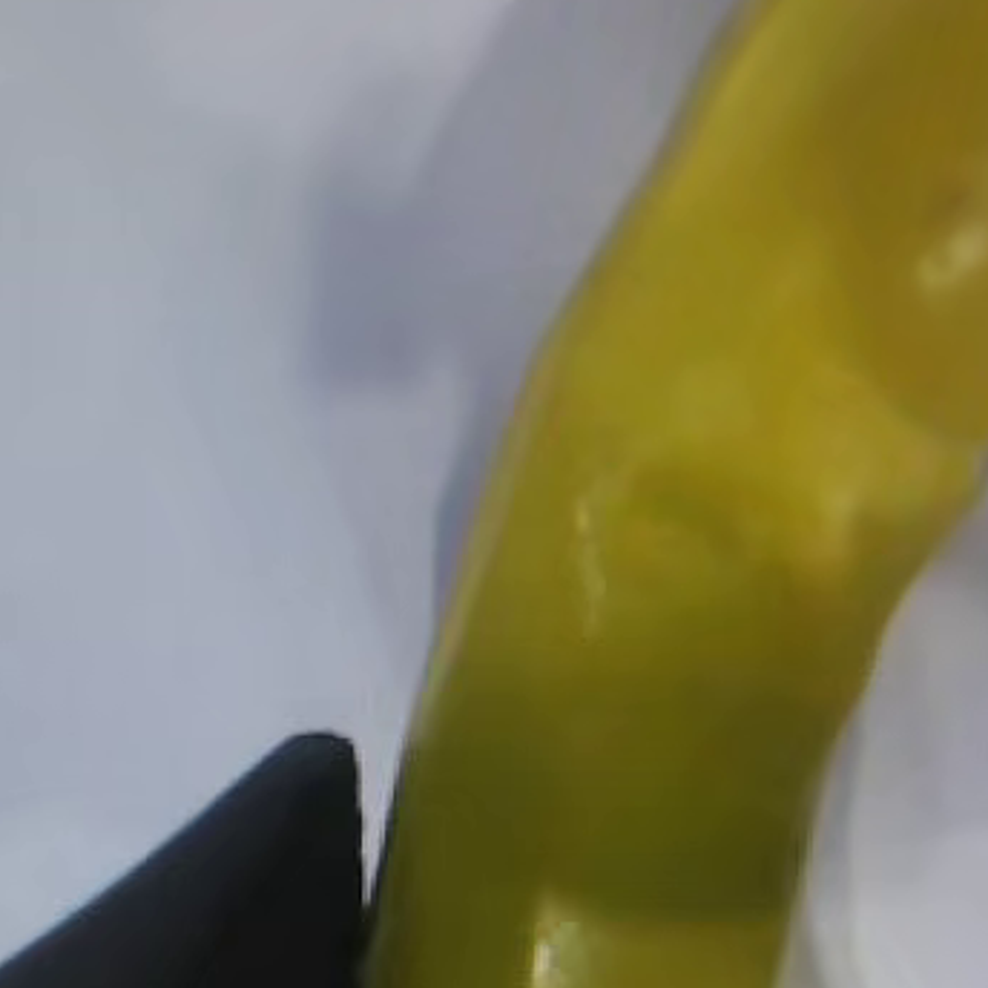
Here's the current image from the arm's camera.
To aim the arm at the banana at (788,449), jog it 0.004 m right and 0.038 m up.
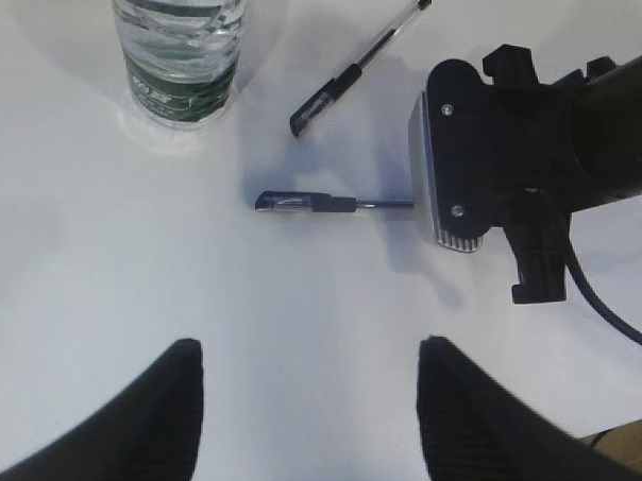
To aim the arm at the bottle at (180,58), jog it 0.060 m left and 0.063 m up.
